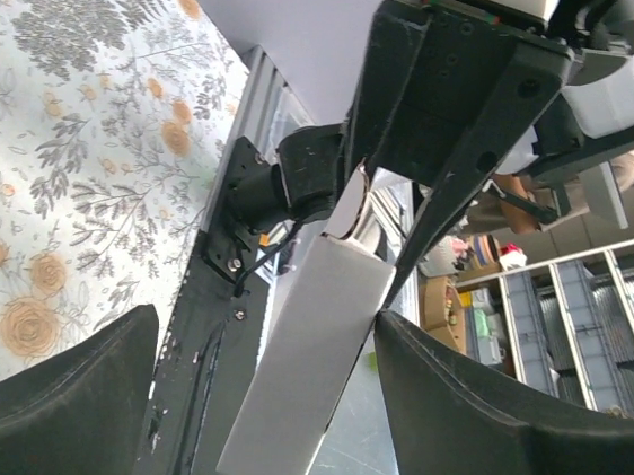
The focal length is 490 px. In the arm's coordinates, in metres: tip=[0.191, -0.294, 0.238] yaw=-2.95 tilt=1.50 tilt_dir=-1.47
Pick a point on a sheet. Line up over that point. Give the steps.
Sheet: pixel (14, 103)
Going straight down, the gripper lands at: (267, 312)
Gap right in the image ≈ -0.032 m
Gap up in the image ≈ 0.226 m
Image right, in the arm's axes = (cos(yaw), sin(yaw)) = (cos(-2.95), sin(-2.95)) = (-0.982, -0.190)
Image up, in the arm's axes = (-sin(yaw), cos(yaw)) = (0.190, -0.982)
Move = gap right × image right + gap up × image up = -0.032 × (-0.982, -0.190) + 0.226 × (0.190, -0.982) = (0.074, -0.216) m
Target = tip + move = (0.191, -0.294) + (0.074, -0.216) = (0.265, -0.510) m
Length of the move = √(0.074² + (-0.216)²) = 0.228 m
Lined up before moving (within 0.02 m)? 0.228 ≥ 0.02, so no
